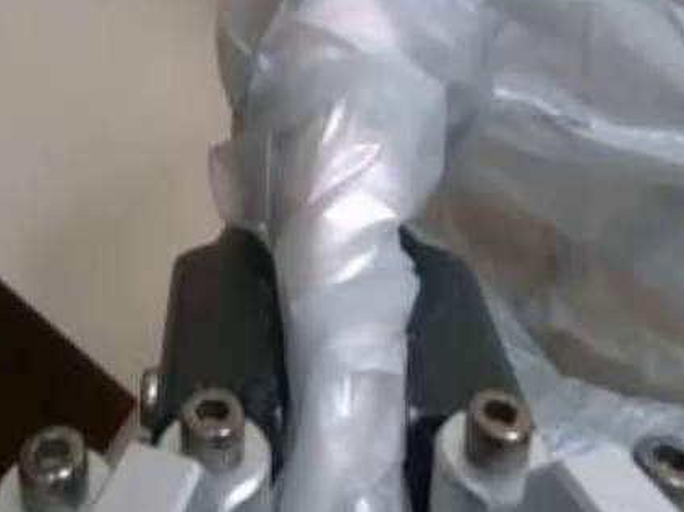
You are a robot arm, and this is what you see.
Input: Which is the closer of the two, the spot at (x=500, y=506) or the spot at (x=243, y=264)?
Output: The spot at (x=500, y=506).
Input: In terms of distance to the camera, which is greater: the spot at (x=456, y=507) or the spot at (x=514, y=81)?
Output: The spot at (x=514, y=81).
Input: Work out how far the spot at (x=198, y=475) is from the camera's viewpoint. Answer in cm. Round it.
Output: Roughly 8 centimetres.
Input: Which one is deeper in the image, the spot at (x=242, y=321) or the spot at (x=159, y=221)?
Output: The spot at (x=159, y=221).
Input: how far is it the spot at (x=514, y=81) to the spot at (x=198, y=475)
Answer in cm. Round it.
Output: Roughly 9 centimetres.
